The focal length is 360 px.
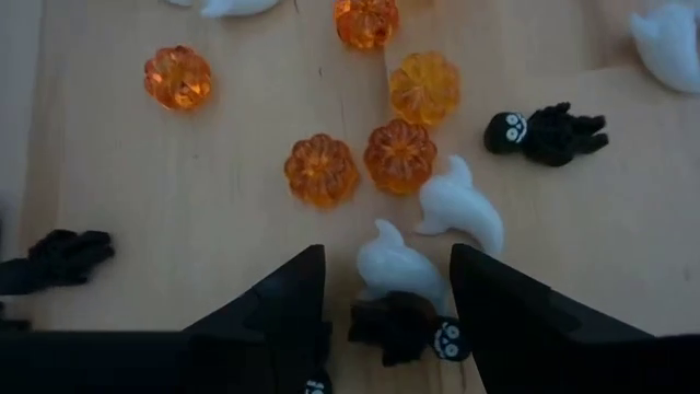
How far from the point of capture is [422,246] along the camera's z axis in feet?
0.38

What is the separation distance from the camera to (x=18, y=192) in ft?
0.42

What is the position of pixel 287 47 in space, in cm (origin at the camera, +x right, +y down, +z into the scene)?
(-2.4, -5.7, 13.4)

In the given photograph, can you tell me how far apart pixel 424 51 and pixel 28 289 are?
15.6 cm

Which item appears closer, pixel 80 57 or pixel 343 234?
pixel 343 234

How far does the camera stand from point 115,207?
12.5 centimetres

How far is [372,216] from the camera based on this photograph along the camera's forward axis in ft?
0.39

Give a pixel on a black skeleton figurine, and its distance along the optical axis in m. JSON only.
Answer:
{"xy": [404, 326], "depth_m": 0.102}

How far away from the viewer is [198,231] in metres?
0.12

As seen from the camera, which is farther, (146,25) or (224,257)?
(146,25)

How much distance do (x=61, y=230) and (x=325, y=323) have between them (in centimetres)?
9.3

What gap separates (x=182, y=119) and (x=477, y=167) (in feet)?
0.35

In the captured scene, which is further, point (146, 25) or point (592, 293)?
point (146, 25)

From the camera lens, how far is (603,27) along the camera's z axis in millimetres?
126

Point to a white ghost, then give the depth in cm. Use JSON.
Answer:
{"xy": [398, 266], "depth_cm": 10.5}

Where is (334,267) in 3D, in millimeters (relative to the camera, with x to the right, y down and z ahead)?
(-6, 22, 115)

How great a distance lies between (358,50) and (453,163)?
0.185 ft

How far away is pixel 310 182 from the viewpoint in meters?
0.11

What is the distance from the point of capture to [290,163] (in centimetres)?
11.6
